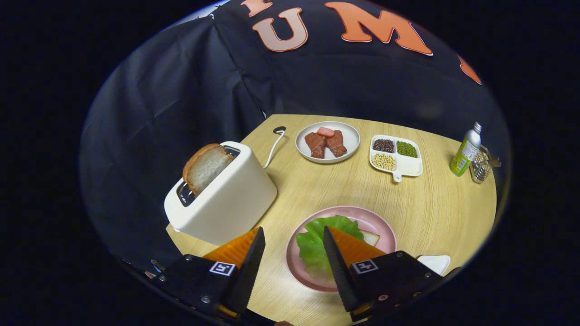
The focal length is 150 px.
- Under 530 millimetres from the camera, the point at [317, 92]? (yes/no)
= no
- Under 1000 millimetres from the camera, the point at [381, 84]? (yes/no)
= yes
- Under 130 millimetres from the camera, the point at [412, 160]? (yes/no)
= no
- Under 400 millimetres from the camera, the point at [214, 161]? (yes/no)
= yes
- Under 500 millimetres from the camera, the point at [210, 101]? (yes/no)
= no
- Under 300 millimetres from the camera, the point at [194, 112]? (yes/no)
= no
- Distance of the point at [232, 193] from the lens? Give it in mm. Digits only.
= 234
